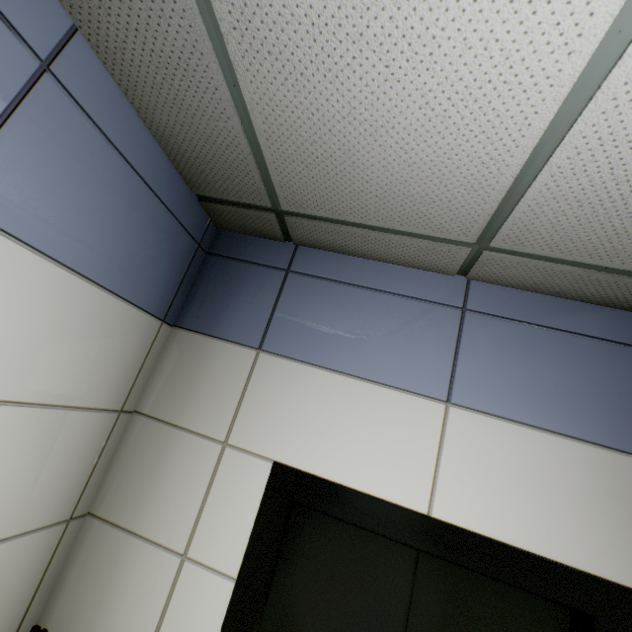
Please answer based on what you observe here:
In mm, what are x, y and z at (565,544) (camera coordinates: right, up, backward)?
(1018, -933, -1290)

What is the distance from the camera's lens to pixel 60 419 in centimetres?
130

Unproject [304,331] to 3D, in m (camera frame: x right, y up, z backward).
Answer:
(-0.06, -0.08, -1.74)

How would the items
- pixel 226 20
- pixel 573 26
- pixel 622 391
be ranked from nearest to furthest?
1. pixel 573 26
2. pixel 226 20
3. pixel 622 391

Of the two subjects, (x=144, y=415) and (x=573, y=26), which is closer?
(x=573, y=26)

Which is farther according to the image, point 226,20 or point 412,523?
point 412,523

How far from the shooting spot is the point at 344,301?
1771 millimetres

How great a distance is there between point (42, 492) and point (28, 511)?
70mm

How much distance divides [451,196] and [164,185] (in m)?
1.31

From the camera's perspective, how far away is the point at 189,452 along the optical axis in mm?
1597

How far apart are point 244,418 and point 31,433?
32.7 inches

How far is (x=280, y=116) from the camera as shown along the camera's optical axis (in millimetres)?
1108

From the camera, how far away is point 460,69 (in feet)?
2.68

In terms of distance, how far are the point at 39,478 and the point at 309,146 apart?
169 centimetres

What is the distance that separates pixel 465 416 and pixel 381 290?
0.75 metres

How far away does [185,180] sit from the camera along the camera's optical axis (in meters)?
1.64

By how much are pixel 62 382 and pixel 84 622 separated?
1103 mm

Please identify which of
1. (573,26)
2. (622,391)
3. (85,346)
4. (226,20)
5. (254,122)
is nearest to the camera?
(573,26)

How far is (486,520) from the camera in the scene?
135cm

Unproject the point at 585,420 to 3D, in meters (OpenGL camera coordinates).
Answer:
(1.22, -0.47, -1.43)

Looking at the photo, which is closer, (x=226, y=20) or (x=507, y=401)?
(x=226, y=20)

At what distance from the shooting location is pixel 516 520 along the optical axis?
1.34 meters

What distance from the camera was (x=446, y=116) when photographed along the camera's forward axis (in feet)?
3.08
